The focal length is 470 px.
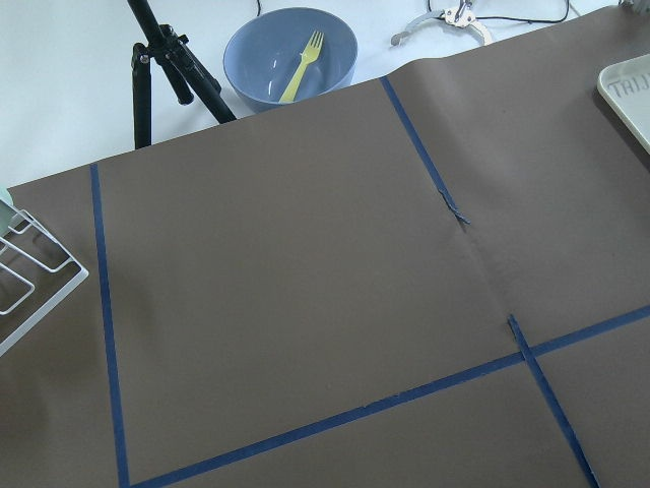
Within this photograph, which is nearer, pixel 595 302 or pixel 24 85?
pixel 595 302

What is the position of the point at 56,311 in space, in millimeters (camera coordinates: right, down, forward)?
(-295, 71, 517)

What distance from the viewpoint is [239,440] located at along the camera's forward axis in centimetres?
44.3

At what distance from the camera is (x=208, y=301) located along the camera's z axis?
0.509 meters

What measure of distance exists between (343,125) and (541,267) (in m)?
0.289

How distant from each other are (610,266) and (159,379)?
1.565ft

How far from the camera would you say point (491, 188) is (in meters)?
0.544

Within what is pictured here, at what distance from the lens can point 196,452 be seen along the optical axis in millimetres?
441

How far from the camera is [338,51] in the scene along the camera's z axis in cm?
71.1

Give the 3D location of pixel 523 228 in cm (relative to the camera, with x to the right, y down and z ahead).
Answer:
(21.7, -2.0, 51.8)

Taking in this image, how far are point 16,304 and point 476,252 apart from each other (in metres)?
0.506

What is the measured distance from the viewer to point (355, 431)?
1.439ft

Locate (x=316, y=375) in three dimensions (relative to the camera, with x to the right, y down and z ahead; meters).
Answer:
(-0.009, 0.127, 0.465)

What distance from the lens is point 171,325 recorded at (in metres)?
0.500

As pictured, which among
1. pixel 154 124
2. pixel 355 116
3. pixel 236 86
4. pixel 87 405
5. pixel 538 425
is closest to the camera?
pixel 538 425

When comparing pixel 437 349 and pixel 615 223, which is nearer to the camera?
pixel 437 349

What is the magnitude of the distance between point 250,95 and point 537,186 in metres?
0.421

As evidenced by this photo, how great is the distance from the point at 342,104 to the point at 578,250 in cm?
33.1

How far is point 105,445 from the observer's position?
1.476 feet

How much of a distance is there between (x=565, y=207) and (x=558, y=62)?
22.4cm

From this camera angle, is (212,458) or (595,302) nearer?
(212,458)

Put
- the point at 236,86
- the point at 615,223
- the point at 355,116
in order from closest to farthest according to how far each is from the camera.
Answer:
the point at 615,223
the point at 355,116
the point at 236,86

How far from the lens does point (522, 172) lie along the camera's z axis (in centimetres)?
55.0
